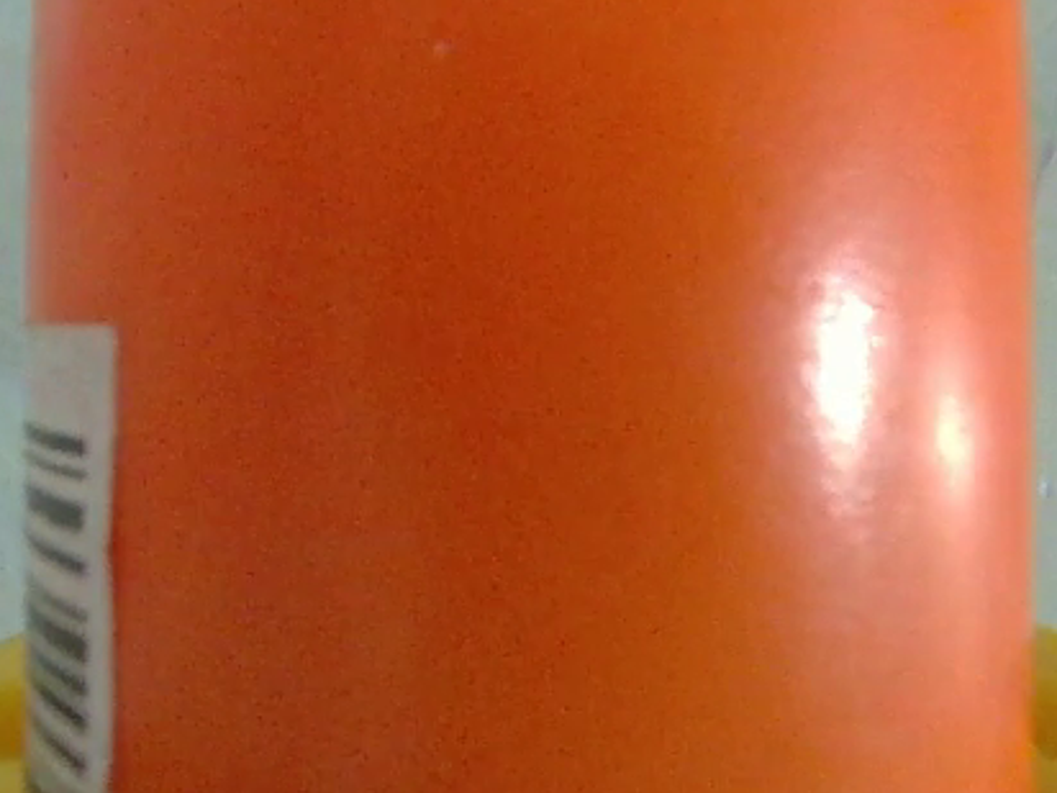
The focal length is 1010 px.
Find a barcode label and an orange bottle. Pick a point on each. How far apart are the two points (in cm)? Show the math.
Barcode label: pixel (73, 358), depth ~ 5.3 cm
Orange bottle: pixel (529, 424), depth ~ 4.6 cm
Gap across the image ~ 2.4 cm
Depth gap = 5.3 - 4.6 = 0.7 cm
Total distance = sqrt(gap across the image**2 + depth gap**2) = sqrt(2.4**2 + 0.7**2) = 2.5 cm
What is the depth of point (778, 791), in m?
0.047
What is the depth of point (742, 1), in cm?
4.7
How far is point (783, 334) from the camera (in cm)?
4.8
